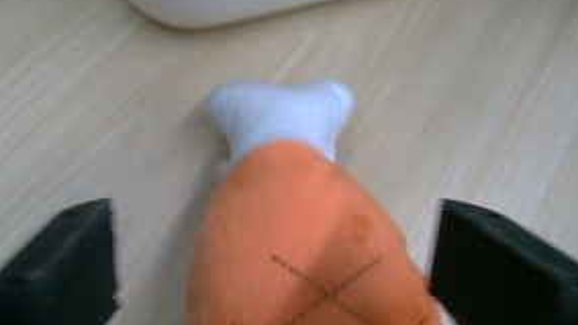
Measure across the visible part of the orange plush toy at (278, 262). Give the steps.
Real span: about 6.2 cm
Edge pixels: (195, 262), (411, 262)
Apparent span = 411 - 195 = 216 px
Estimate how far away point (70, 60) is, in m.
0.19
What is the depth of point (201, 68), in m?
0.19
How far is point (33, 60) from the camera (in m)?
0.18
